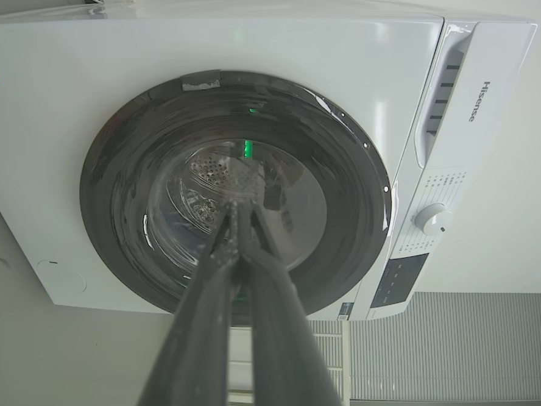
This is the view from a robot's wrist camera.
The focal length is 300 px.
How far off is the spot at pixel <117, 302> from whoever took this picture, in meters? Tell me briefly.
From where the picture was taken, the spot at pixel <117, 302> is about 0.677 m away.

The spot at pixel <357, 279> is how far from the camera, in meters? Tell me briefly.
The camera sees the spot at pixel <357, 279> at a depth of 0.561 m.

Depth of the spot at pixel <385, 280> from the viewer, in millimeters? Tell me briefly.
The spot at pixel <385, 280> appears at a camera distance of 688 mm.

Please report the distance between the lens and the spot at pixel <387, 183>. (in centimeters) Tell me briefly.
The spot at pixel <387, 183> has a depth from the camera of 46.1 cm.

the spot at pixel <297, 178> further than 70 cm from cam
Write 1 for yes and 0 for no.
0

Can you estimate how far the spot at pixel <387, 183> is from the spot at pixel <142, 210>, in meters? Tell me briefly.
From the spot at pixel <142, 210> to the spot at pixel <387, 183> it is 0.390 m.

